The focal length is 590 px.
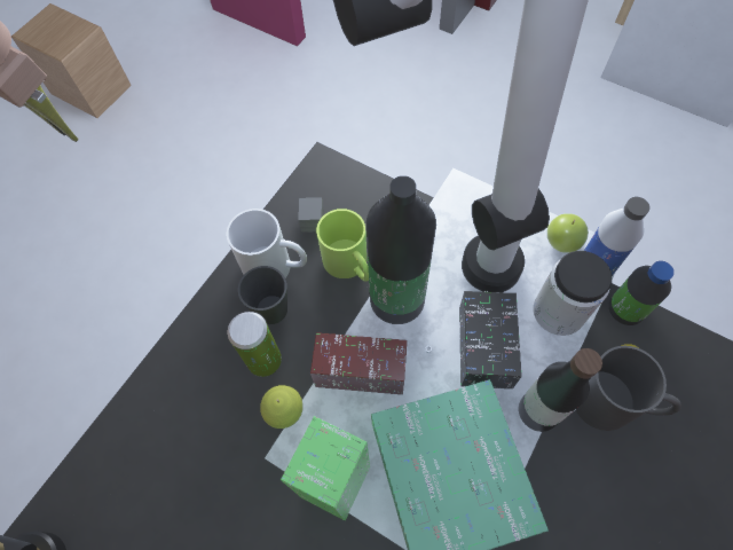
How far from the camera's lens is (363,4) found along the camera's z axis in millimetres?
561

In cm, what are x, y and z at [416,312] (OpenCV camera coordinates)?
(7.6, 5.7, 90.8)

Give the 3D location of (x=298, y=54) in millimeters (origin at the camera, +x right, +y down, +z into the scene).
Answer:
(-277, -895, 2405)

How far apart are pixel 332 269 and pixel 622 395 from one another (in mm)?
473

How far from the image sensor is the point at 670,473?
0.820 meters

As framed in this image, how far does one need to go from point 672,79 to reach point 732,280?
764 mm

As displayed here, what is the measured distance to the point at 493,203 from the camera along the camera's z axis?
2.598 ft

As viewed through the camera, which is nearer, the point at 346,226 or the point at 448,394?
the point at 448,394

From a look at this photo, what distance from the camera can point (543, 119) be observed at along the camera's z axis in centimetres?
64.1

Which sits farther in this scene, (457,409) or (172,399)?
(172,399)

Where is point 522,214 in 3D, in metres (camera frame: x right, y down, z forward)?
(0.206, -0.079, 0.782)

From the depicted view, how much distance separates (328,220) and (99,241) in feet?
4.615

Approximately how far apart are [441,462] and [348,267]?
1.072 ft

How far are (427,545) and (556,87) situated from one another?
554 mm

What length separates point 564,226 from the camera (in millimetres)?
933

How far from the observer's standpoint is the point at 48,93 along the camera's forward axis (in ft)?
7.696

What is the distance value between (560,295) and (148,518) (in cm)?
64.3

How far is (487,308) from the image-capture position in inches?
34.08

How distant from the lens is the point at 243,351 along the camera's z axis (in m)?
0.787

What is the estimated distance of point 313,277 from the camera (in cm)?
96.8
